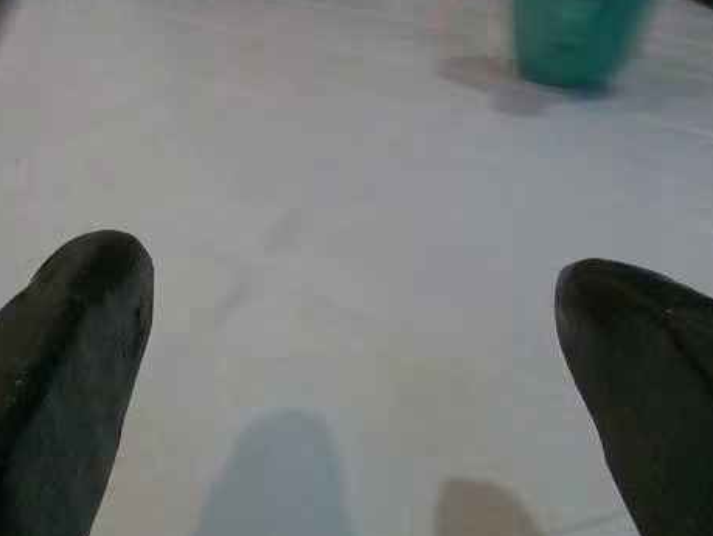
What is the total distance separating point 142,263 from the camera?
0.308 feet

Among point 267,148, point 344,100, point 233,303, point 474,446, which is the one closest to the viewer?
point 474,446

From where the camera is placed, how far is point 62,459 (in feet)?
0.218

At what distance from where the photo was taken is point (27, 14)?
0.408 metres

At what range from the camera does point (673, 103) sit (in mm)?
340

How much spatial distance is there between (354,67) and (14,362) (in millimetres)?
317

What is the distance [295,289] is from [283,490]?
64mm

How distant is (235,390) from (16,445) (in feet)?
0.282

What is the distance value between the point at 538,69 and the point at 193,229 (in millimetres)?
231

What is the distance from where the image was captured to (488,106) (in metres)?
0.312

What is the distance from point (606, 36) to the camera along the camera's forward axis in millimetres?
313

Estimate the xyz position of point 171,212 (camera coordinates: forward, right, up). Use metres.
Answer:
(0.204, -0.061, 0.018)

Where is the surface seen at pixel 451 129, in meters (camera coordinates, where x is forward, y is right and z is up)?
(0.284, 0.043, 0.063)

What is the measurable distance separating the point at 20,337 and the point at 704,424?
0.073 metres

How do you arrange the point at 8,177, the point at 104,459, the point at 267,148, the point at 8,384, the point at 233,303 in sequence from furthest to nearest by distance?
the point at 267,148, the point at 8,177, the point at 233,303, the point at 104,459, the point at 8,384

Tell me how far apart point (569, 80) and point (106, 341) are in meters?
0.317

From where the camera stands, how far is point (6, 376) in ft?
0.201

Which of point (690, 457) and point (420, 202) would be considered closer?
point (690, 457)

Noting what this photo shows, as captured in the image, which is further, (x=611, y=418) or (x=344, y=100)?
(x=344, y=100)

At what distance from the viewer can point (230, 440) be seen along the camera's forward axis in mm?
131

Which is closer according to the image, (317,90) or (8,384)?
(8,384)

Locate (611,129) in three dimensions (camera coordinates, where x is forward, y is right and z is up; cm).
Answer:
(29.9, 11.9, 6.5)

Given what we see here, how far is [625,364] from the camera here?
0.085 m
